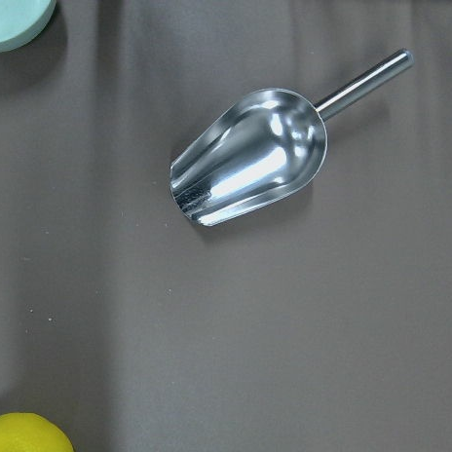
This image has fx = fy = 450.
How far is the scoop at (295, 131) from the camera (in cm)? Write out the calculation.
Physical size ≈ 8.8 cm
Opposite edges: (261, 90), (321, 162)
Size in pixels = √((321 − 261)² + (162 − 90)²) = 94 px
Distance from the camera = focal length × physical size ÷ size in pixels = 450 × 8.8 ÷ 94 = 42.1 cm
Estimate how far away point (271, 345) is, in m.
0.430
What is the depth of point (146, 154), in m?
0.443
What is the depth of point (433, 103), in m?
0.445
